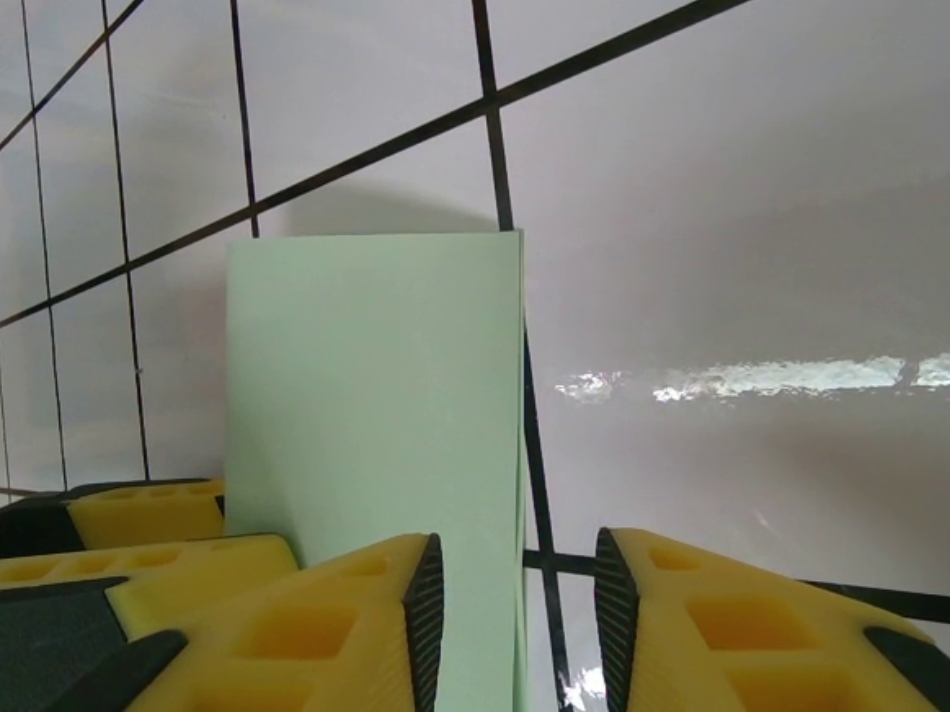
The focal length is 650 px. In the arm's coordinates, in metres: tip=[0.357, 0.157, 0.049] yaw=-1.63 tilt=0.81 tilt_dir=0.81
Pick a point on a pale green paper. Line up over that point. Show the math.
Pale green paper: pixel (372, 345)
Spot straight below the gripper: (644, 509)
Offset right in the image ≈ -0.065 m
Offset up in the image ≈ 0.032 m
Image right, in the arm's axes = (cos(yaw), sin(yaw)) = (cos(-1.63), sin(-1.63)) = (-0.059, -0.998)
Image up, in the arm's axes = (-sin(yaw), cos(yaw)) = (0.998, -0.059)
Move = offset right × image right + offset up × image up = -0.065 × (-0.059, -0.998) + 0.032 × (0.998, -0.059) = (0.036, 0.063) m
Goal = tip + move = (0.357, 0.157) + (0.036, 0.063) = (0.393, 0.220) m
Distance to move = √(0.036² + 0.063²) = 0.073 m
Lined up before moving (within 0.02 m)? 0.073 ≥ 0.02, so no
